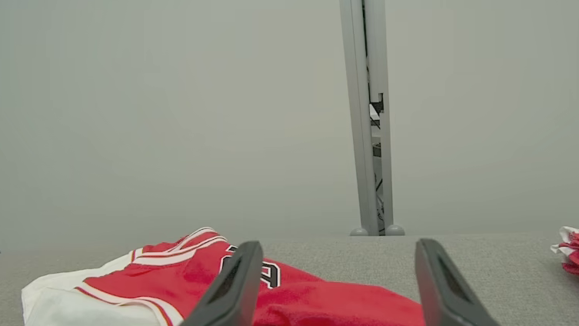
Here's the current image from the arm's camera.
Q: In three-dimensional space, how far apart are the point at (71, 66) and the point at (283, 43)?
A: 0.433 m.
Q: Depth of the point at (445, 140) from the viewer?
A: 0.678 m.
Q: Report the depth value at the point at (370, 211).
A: 0.755 m.
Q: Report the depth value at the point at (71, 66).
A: 0.820 m.
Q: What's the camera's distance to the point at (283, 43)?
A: 0.702 m.
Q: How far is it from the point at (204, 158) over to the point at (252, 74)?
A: 0.198 m.
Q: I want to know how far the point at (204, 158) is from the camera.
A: 0.805 m.
